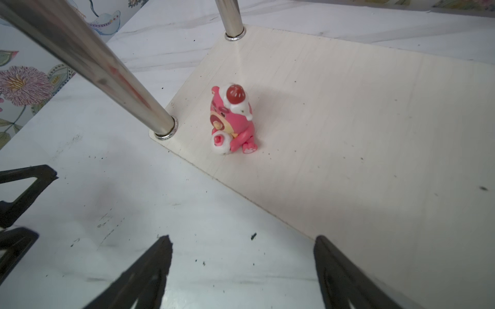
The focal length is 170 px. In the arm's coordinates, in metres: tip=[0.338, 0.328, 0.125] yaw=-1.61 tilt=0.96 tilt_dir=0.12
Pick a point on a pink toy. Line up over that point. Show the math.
Pink toy: pixel (231, 112)
Spot straight below the gripper: (262, 242)
Gap right in the image ≈ -0.005 m
Gap up in the image ≈ 0.082 m
Image right, in the arm's axes = (cos(yaw), sin(yaw)) = (cos(-1.61), sin(-1.61)) = (-0.039, -0.999)
Image up, in the arm's axes = (-sin(yaw), cos(yaw)) = (0.999, -0.039)
Move = gap right * image right + gap up * image up = -0.005 * (-0.039, -0.999) + 0.082 * (0.999, -0.039) = (0.082, 0.002) m
Target = tip + move = (0.338, 0.328) + (0.082, 0.002) = (0.420, 0.330) m
Length of the move = sqrt(0.082^2 + 0.002^2) = 0.082 m
Lined up to begin with (within 0.02 m)? 0.082 >= 0.02, so no
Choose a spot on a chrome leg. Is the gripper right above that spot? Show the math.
Chrome leg: pixel (47, 19)
Spot straight below the gripper: (262, 242)
Gap right in the image ≈ -0.095 m
Gap up in the image ≈ 0.107 m
Image right, in the arm's axes = (cos(yaw), sin(yaw)) = (cos(-1.61), sin(-1.61)) = (-0.039, -0.999)
Image up, in the arm's axes = (-sin(yaw), cos(yaw)) = (0.999, -0.039)
Move = gap right * image right + gap up * image up = -0.095 * (-0.039, -0.999) + 0.107 * (0.999, -0.039) = (0.111, 0.091) m
Target = tip + move = (0.338, 0.328) + (0.111, 0.091) = (0.449, 0.419) m
Length of the move = sqrt(0.111^2 + 0.091^2) = 0.144 m
Lined up (within 0.02 m)? 0.144 >= 0.02, so no
